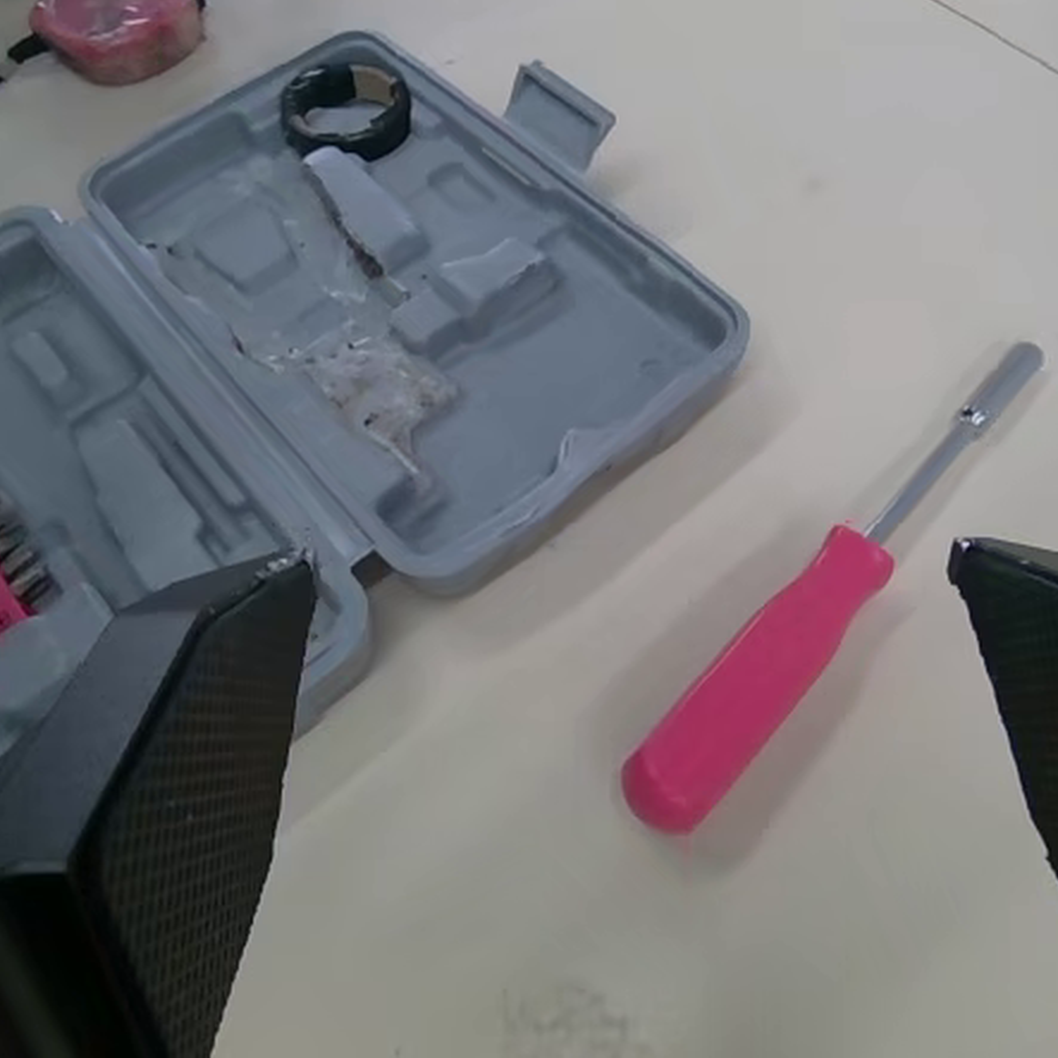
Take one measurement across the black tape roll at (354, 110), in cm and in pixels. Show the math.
Actual size ≈ 4.5 cm
Edge pixels: (280, 105), (408, 115)
Apparent size = √((408 - 280)² + (115 - 105)²) = 128 px
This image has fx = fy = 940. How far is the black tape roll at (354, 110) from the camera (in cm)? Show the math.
Depth = focal length × actual size / apparent size = 940 × 4.5 / 128 = 33.0 cm
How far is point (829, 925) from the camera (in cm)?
19.8
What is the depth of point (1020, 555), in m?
0.09
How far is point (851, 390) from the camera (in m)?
0.27
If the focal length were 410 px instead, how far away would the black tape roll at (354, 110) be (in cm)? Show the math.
Depth = focal length × actual size / apparent size = 410 × 4.5 / 128 = 14.4 cm
